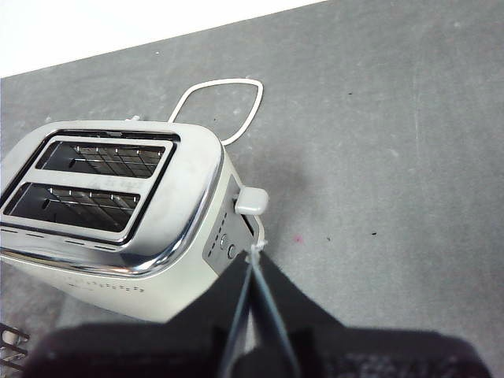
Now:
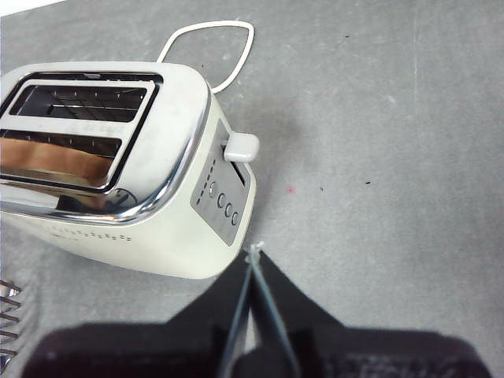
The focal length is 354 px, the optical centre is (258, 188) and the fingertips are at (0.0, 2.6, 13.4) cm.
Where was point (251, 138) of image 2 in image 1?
[261, 193]
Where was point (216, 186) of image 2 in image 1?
[226, 238]
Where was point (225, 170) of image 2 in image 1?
[236, 222]
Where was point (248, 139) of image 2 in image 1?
[258, 194]
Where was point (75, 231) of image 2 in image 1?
[90, 281]
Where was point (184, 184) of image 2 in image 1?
[197, 237]
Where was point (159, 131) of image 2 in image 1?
[175, 187]
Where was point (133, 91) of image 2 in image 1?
[152, 149]
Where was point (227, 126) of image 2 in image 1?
[238, 180]
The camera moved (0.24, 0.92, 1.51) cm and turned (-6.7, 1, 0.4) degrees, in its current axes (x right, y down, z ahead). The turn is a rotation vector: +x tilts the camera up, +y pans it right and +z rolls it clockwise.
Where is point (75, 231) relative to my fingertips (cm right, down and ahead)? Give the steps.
In image 1: (90, 281)
Lens distortion: small
Corrected for the turn = (90, 281) rotated by (6.7, -1, -0.4) degrees = (87, 240)
Shift in x = 87 - 75 = 12 px
Pixels from centre = 87 - 258 = -171 px
Depth = (focal length * move right - pixels from centre * move ahead) / shift = (354 * 0.24 - (-171) * 1.51) / 12 = (84.96 - (-258.21)) / 12 = 343.17 / 12 = 28.6 cm
Right of the camera: about -14.6 cm
Down from the camera: about 3.5 cm
From the fingertips = (right, down, depth) - fingertips = (-14.6, 3.5, 28.6) - (0.0, 2.6, 13.4) = (-14.6, 0.9, 15.2) cm
Is that point where the fingertips would close? no
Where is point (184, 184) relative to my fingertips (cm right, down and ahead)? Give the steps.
In image 1: (197, 237)
Lens distortion: small
Corrected for the turn = (197, 237) rotated by (6.7, -1, -0.4) degrees = (191, 196)
Shift in y = 196 - 184 = 12 px
Pixels from centre = 196 - 188 = 8 px
Depth = (focal length * move down - pixels from centre * move ahead) / shift = (354 * 0.92 - 8 * 1.51) / 12 = (325.68 - 12.08) / 12 = 313.6 / 12 = 26.1 cm
Right of the camera = (x - centre x) * depth / focal length = (184 - 258) * 26.1 / 354 = -5.5 cm
Down from the camera = (y - centre y) * depth / focal length = (184 - 188) * 26.1 / 354 = -0.3 cm
From the fingertips = (right, down, depth) - fingertips = (-5.5, -0.3, 26.1) - (0.0, 2.6, 13.4) = (-5.5, -2.9, 12.7) cm
Is that point where the fingertips would close? no
